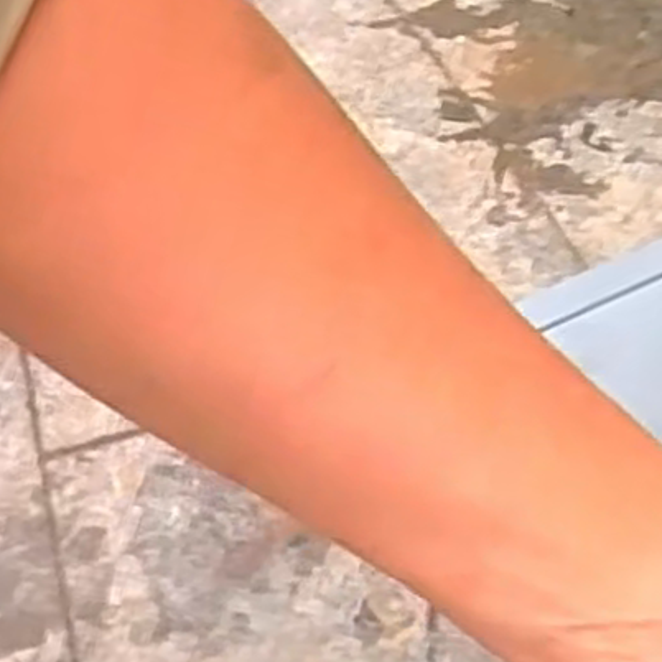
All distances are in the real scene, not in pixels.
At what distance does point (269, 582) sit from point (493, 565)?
0.289m

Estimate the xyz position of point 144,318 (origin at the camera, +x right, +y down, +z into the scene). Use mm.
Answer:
(-35, -3, 225)

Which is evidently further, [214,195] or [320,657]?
[320,657]

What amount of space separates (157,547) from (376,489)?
315 millimetres

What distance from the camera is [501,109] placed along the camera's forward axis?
75.9 cm

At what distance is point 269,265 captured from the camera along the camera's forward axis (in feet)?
0.731

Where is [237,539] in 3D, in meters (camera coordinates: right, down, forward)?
(-0.042, 0.093, 0.541)

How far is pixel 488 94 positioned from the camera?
0.772 meters

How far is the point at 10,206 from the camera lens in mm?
214

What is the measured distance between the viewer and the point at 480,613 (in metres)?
0.257

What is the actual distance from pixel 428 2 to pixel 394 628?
515 millimetres

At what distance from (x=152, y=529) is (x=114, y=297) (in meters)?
0.341

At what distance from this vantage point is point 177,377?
0.766ft

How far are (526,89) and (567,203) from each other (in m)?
0.116

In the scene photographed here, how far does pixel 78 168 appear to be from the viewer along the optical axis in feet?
0.690

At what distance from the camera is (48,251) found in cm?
21.9

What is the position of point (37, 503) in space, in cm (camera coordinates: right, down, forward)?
(-13.6, 7.9, 55.9)

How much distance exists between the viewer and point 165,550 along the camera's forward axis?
0.538 m
